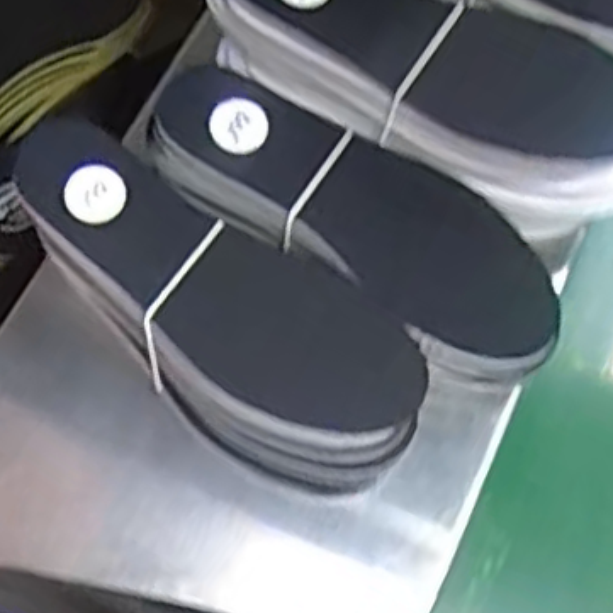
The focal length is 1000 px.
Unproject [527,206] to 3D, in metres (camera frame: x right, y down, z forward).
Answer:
(0.103, -0.047, 0.479)

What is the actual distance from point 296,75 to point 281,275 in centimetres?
10.3

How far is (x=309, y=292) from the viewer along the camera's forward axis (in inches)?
17.66

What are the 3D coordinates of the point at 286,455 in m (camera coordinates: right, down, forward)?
(-0.009, 0.066, 0.444)

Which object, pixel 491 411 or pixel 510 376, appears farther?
pixel 491 411

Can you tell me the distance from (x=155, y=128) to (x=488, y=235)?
6.48 inches

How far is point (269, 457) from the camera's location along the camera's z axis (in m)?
0.447

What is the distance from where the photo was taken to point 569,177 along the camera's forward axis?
18.08 inches

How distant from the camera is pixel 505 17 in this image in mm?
492

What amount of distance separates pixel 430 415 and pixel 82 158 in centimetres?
21.3

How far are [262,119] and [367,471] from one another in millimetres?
173

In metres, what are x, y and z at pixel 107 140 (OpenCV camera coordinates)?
(-0.094, -0.079, 0.466)

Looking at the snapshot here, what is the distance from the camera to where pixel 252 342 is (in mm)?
430

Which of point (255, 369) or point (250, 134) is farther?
point (250, 134)

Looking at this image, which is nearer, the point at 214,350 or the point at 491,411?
the point at 214,350

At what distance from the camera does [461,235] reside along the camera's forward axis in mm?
470

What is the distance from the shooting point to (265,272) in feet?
1.477

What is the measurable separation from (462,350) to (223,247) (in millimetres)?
116

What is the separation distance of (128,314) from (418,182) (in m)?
0.151

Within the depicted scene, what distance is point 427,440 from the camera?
1.685 feet

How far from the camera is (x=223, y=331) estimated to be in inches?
16.92
